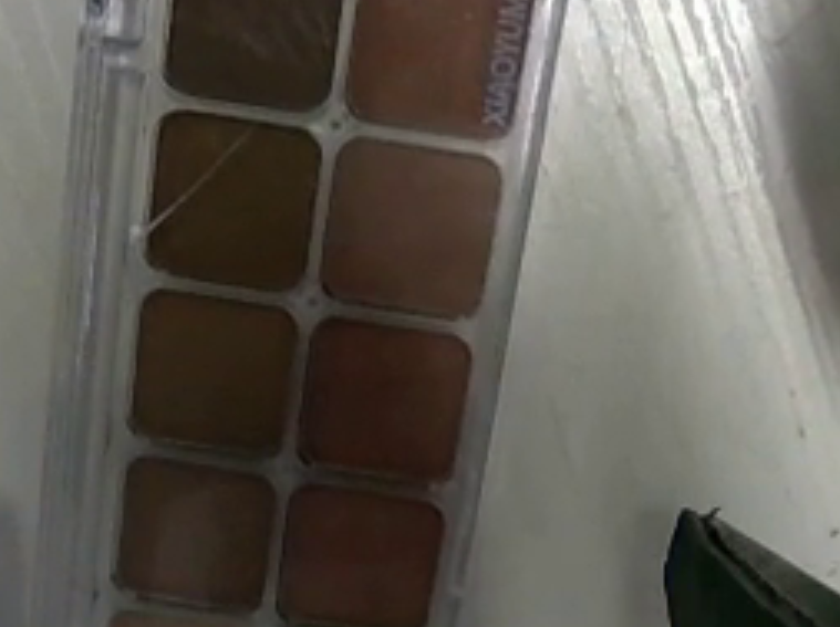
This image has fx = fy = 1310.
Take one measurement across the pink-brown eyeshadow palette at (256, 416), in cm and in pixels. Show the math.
Actual size ≈ 5.4 cm
Endpoints: (57, 384), (486, 453)
Size in the image = √((486 - 57)² + (453 - 384)²) = 435 px
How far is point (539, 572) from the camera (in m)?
0.165
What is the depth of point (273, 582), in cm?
16.4
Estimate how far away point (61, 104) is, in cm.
15.3
